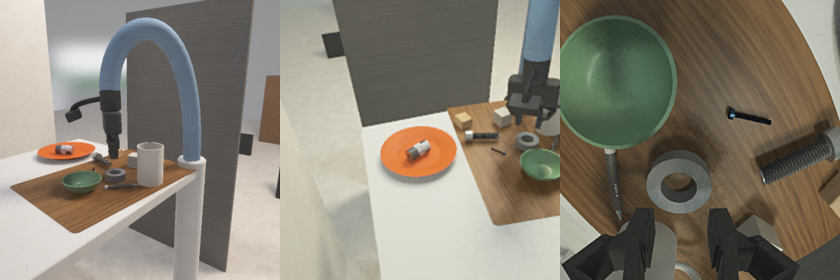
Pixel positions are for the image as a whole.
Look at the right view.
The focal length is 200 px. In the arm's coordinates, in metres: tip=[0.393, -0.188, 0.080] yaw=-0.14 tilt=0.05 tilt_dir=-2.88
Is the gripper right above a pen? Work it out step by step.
Pen: pixel (614, 180)
Where the gripper would land: (684, 174)
Gap right in the picture: about -0.068 m
Gap up in the picture: about -0.006 m
Picture right, in the arm's axes = (cos(yaw), sin(yaw)) = (cos(-0.14), sin(-0.14)) = (0.990, -0.140)
Picture up, in the arm's axes = (-sin(yaw), cos(yaw)) = (0.140, 0.990)
Move = gap right * picture right + gap up * picture up = -0.068 * (0.990, -0.140) + (-0.006) * (0.140, 0.990) = (-0.068, 0.004) m
New position = tip + move = (0.393, -0.188) + (-0.068, 0.004) = (0.325, -0.184) m
Distance to move = sqrt((-0.068)^2 + 0.004^2) = 0.068 m
Lined up (within 0.02 m)? 0.068 >= 0.02, so no
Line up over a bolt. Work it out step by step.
Bolt: pixel (746, 116)
Where the gripper would land: (684, 174)
Gap right in the picture: about 0.051 m
Gap up in the picture: about 0.058 m
Picture right, in the arm's axes = (cos(yaw), sin(yaw)) = (cos(-0.14), sin(-0.14)) = (0.990, -0.140)
Picture up, in the arm's axes = (-sin(yaw), cos(yaw)) = (0.140, 0.990)
Move = gap right * picture right + gap up * picture up = 0.051 * (0.990, -0.140) + 0.058 * (0.140, 0.990) = (0.059, 0.050) m
New position = tip + move = (0.393, -0.188) + (0.059, 0.050) = (0.452, -0.138) m
Distance to move = sqrt(0.059^2 + 0.050^2) = 0.077 m
Lined up to begin with (within 0.02 m)? 0.077 >= 0.02, so no
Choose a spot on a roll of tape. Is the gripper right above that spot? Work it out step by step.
Roll of tape: pixel (679, 197)
Where the gripper would land: (684, 174)
Gap right in the picture: about -0.005 m
Gap up in the picture: about -0.021 m
Picture right, in the arm's axes = (cos(yaw), sin(yaw)) = (cos(-0.14), sin(-0.14)) = (0.990, -0.140)
Picture up, in the arm's axes = (-sin(yaw), cos(yaw)) = (0.140, 0.990)
Move = gap right * picture right + gap up * picture up = -0.005 * (0.990, -0.140) + (-0.021) * (0.140, 0.990) = (-0.008, -0.020) m
New position = tip + move = (0.393, -0.188) + (-0.008, -0.020) = (0.385, -0.208) m
Distance to move = sqrt((-0.008)^2 + (-0.020)^2) = 0.022 m
Lined up (within 0.02 m)? 0.022 >= 0.02, so no
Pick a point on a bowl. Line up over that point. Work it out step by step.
Bowl: pixel (614, 82)
Where the gripper would land: (684, 174)
Gap right in the picture: about -0.060 m
Gap up in the picture: about 0.086 m
Picture right, in the arm's axes = (cos(yaw), sin(yaw)) = (cos(-0.14), sin(-0.14)) = (0.990, -0.140)
Picture up, in the arm's axes = (-sin(yaw), cos(yaw)) = (0.140, 0.990)
Move = gap right * picture right + gap up * picture up = -0.060 * (0.990, -0.140) + 0.086 * (0.140, 0.990) = (-0.047, 0.094) m
New position = tip + move = (0.393, -0.188) + (-0.047, 0.094) = (0.346, -0.094) m
Distance to move = sqrt((-0.047)^2 + 0.094^2) = 0.105 m
Lined up to begin with (within 0.02 m)? 0.105 >= 0.02, so no
